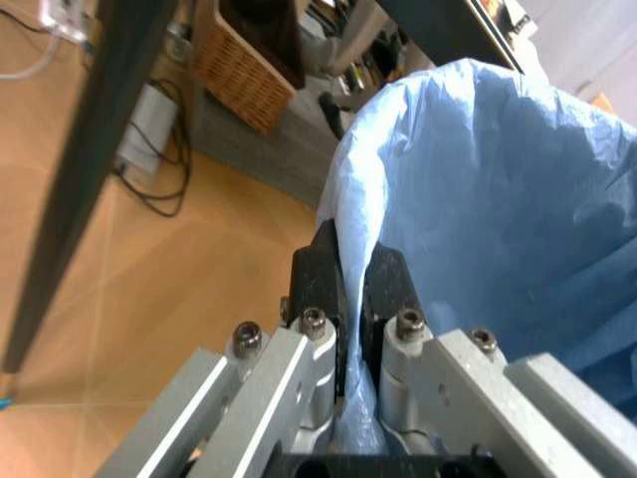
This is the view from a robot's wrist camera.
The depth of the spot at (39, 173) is 72 cm.
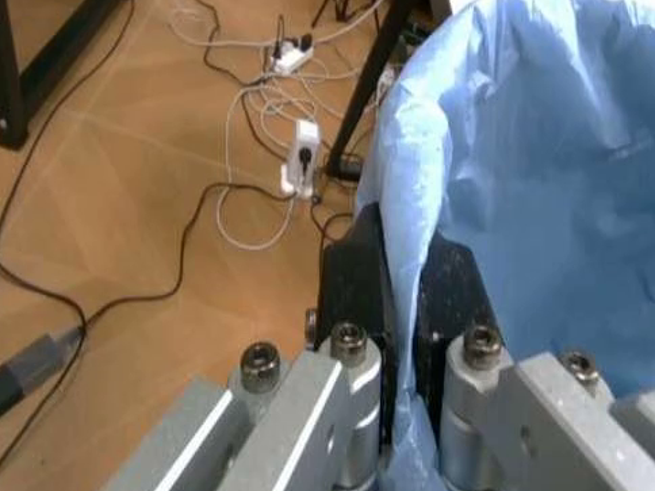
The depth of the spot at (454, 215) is 17 cm.
